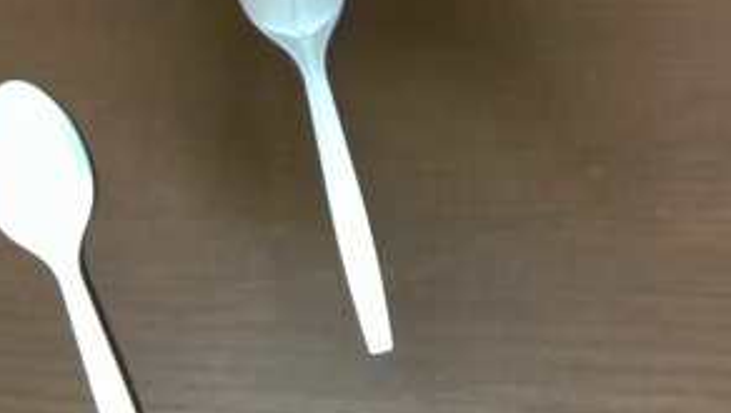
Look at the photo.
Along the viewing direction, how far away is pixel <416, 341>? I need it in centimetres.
Around 27.5cm.
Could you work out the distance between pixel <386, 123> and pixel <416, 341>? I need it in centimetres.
Around 7.5cm.
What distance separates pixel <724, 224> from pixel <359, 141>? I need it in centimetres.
Around 12.8cm.
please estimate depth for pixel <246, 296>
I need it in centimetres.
Around 27.6cm.
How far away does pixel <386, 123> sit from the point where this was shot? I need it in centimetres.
Around 28.2cm.
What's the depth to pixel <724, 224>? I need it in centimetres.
Around 28.0cm.
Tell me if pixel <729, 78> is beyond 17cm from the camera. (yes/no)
Yes.
